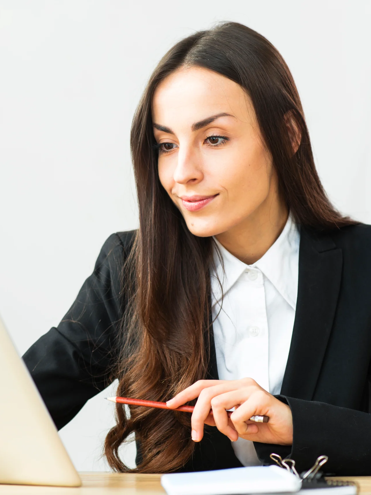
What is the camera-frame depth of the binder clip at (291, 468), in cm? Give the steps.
Edges: (270, 457), (328, 459)
Physical size across the line of sight ~ 7.0 cm
Apparent size = sqrt((328 - 270)**2 + (459 - 457)**2) = 58 px
Focal length ~ 1700 px
Distance = focal length * physical size / apparent size = 1700 * 7.0 / 58 = 205.2 cm
